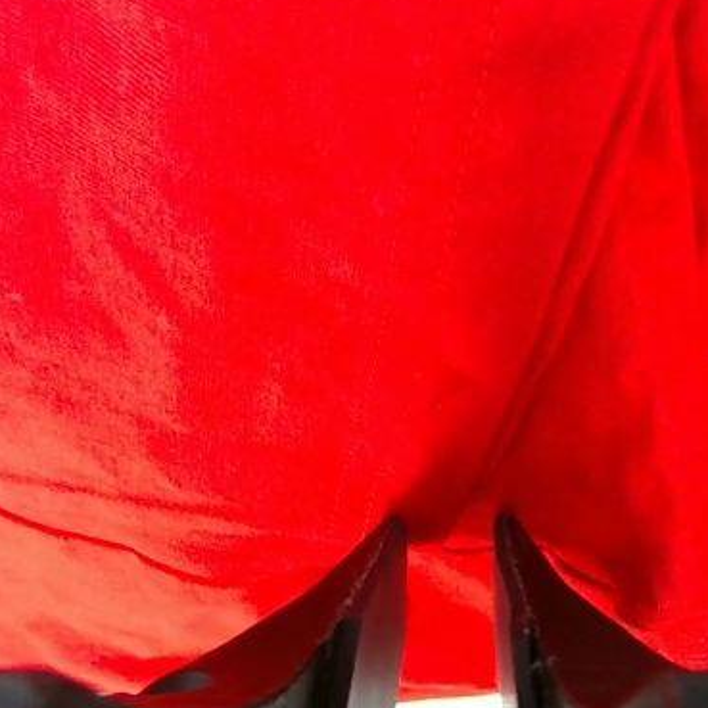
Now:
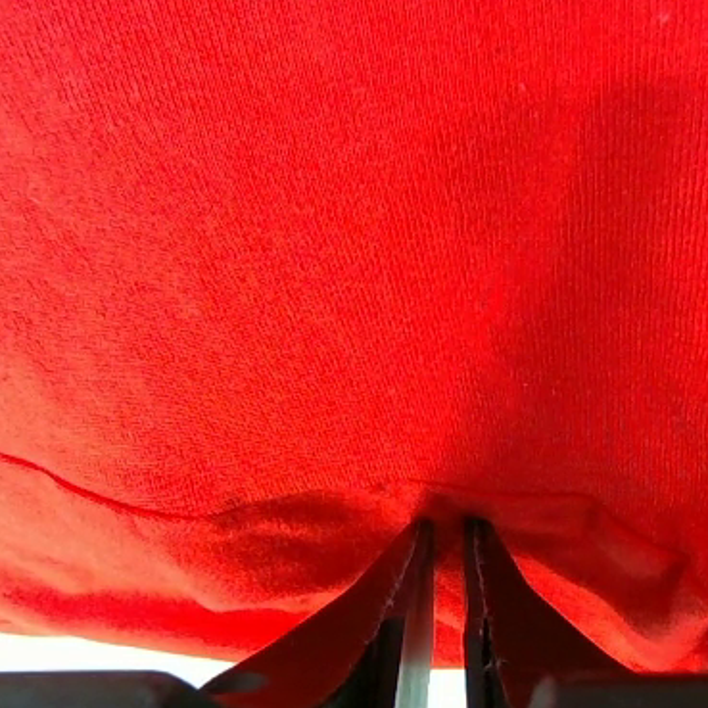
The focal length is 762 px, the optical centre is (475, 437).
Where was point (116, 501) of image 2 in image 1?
[181, 570]
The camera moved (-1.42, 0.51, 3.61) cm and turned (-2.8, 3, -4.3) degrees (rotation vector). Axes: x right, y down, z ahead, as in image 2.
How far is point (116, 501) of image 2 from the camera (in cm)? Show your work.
Same point in image 1: (181, 570)
Lens distortion: small
With the camera's turn undone = (181, 570) rotated by (2.8, -3, 4.3) degrees = (128, 510)
Parallax in x = 128 - 116 = 12 px
Pixels from centre = 128 - 475 = -347 px
Depth = (focal length · move right - pixels from centre · move ahead) / parallax = (762 · (-1.42) - (-347) · 3.61) / 12 = (-1082.04 - (-1252.67)) / 12 = 170.63 / 12 = 14.2 cm
